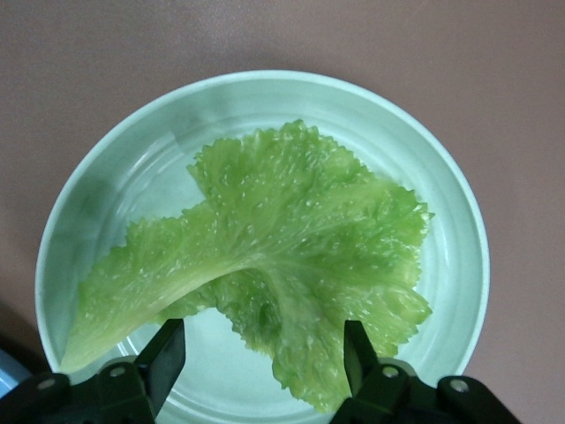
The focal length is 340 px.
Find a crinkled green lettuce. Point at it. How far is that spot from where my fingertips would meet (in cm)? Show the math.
Where the fingertips would meet: at (263, 345), depth ≈ 16.4 cm
Crinkled green lettuce: at (301, 243), depth ≈ 15.1 cm
Forward = object depth - fingertip depth = 15.1 - 16.4 = -1.3 cm
Right of the fingertips ≈ 1.7 cm
Down from the fingertips ≈ -5.0 cm
Straight-line distance = √(forward² + right² + down²) = √((-1.3)² + 1.7² + (-5.0)²) = 5.4 cm
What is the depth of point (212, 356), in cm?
17.5
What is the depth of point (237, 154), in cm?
14.6
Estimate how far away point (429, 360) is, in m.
0.176
